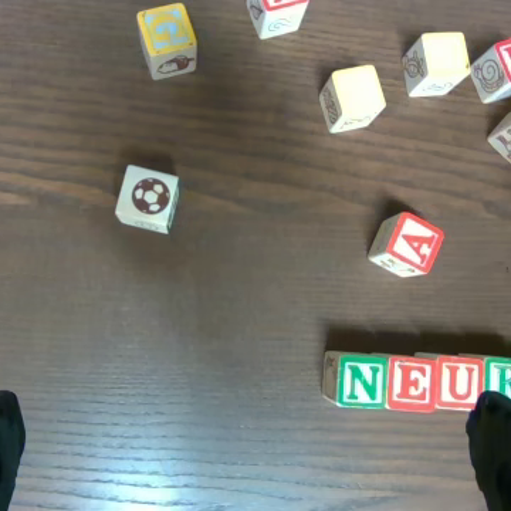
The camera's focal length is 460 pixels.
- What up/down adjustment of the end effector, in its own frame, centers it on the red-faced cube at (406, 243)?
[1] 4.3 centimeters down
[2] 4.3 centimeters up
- [1]
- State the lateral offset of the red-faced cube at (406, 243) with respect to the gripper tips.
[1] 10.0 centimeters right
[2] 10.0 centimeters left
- [1]
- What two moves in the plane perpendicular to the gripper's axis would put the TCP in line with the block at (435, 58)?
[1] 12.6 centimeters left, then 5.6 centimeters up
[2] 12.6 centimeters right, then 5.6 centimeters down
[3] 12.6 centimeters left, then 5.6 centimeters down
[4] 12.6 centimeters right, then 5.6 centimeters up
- [4]
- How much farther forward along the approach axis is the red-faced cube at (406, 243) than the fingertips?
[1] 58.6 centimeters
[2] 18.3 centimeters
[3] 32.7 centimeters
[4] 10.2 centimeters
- [2]
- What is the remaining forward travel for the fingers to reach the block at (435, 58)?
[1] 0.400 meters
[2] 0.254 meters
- [2]
